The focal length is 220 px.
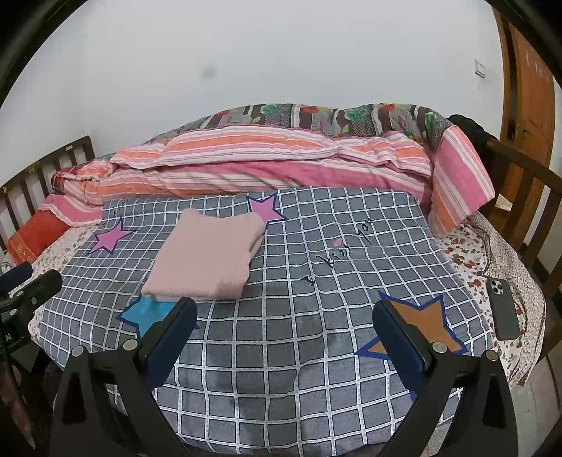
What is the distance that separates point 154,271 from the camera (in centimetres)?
33.2

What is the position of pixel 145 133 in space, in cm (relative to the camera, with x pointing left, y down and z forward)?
(66.7, -50.6, 78.3)

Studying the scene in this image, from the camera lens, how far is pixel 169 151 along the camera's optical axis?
55.5 cm

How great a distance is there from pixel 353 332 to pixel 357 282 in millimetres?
101

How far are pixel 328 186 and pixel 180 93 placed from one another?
2.385ft

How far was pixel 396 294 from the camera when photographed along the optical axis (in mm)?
324

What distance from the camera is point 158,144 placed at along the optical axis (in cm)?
61.4

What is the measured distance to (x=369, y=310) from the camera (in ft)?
0.973

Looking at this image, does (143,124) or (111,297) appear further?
(143,124)

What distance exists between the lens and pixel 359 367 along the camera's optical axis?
235 millimetres

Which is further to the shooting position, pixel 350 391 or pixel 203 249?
pixel 203 249

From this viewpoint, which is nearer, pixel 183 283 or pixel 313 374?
pixel 313 374

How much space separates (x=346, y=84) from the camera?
1.893 feet

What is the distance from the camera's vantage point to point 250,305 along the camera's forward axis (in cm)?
31.9

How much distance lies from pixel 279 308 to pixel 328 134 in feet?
1.813

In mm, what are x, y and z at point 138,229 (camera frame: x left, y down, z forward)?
(429, -31, 528)

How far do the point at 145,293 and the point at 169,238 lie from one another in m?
0.152
